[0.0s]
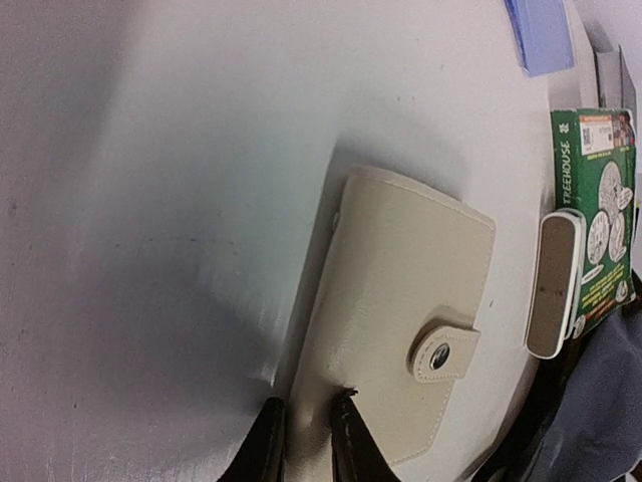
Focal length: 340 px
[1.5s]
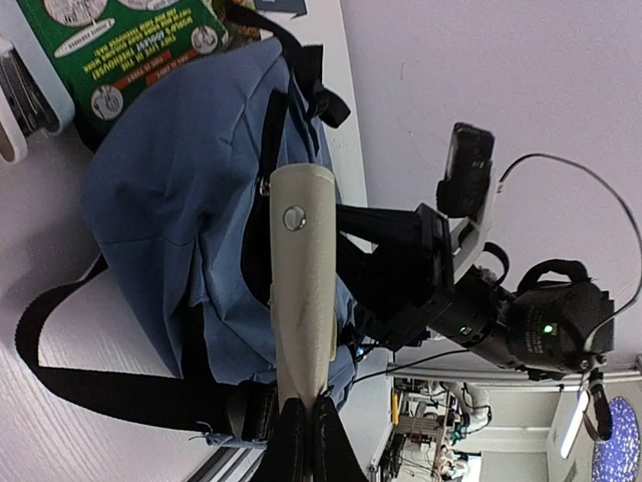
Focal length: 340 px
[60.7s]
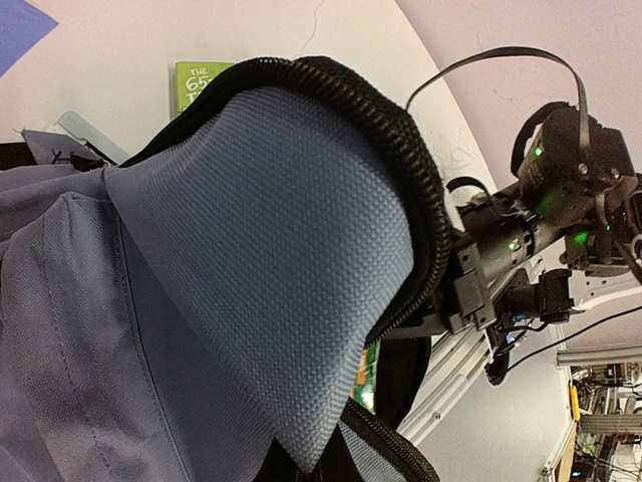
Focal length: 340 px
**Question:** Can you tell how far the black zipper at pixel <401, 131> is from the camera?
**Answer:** Roughly 2.6 in

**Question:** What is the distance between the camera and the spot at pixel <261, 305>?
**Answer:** Roughly 2.9 in

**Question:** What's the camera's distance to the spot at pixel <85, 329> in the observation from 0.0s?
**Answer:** Roughly 2.6 in

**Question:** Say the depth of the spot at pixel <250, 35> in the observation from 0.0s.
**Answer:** Roughly 3.1 in

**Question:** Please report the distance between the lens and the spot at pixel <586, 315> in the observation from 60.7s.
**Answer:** Roughly 22.9 in

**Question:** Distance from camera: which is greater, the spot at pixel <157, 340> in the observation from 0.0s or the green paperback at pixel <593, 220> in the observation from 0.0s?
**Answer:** The green paperback at pixel <593, 220> in the observation from 0.0s

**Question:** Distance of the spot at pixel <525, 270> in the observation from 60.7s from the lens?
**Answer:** Roughly 24.0 in

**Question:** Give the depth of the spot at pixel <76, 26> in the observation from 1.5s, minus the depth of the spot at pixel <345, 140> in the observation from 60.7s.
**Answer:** 3.3 in

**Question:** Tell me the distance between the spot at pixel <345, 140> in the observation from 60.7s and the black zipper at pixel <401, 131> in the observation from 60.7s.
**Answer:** Roughly 0.5 in

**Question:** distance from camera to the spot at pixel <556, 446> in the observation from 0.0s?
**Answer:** Roughly 7.7 in

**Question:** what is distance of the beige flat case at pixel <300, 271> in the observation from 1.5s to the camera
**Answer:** Roughly 3.4 in

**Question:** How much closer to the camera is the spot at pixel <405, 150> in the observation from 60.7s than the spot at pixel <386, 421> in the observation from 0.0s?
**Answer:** 1.5 in

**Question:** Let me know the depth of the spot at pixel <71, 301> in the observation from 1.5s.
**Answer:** Roughly 7.3 in

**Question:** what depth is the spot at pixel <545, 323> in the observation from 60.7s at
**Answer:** Roughly 18.2 in

